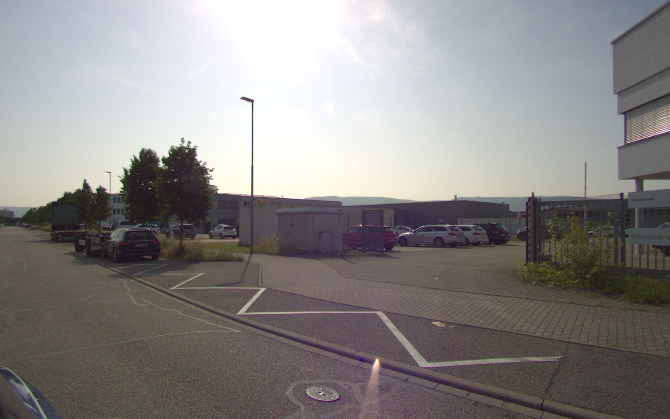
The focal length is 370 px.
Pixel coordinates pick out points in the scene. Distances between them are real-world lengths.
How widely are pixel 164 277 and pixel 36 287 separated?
317cm

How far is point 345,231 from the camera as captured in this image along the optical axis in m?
16.9

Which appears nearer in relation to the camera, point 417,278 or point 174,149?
point 417,278

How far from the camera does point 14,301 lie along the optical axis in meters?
7.60

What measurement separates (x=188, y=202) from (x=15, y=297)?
10208 mm

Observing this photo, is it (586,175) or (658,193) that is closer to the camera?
(658,193)

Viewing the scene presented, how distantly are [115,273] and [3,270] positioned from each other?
481cm

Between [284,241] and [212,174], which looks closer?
[212,174]

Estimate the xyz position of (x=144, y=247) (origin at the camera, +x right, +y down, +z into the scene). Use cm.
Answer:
(-826, 159, 1584)

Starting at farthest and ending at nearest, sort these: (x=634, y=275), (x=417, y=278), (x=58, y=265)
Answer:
(x=58, y=265) > (x=417, y=278) > (x=634, y=275)

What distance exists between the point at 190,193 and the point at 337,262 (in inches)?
315

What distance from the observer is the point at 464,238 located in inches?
969

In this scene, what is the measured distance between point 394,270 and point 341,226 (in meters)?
7.42

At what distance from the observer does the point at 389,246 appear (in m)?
20.3

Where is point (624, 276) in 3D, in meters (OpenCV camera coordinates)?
(6.66, 1.51, 8.67)

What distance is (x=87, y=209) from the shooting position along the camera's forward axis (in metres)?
41.8

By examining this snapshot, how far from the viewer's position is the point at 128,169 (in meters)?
23.0

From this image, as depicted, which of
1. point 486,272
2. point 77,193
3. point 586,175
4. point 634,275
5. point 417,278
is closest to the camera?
point 634,275

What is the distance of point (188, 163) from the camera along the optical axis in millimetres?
17084

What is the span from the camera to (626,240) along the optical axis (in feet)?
29.4

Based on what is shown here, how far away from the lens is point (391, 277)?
10.7m

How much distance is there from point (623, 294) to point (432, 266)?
6.08 meters

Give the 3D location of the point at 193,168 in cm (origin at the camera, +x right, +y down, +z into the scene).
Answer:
(-701, -199, 1827)
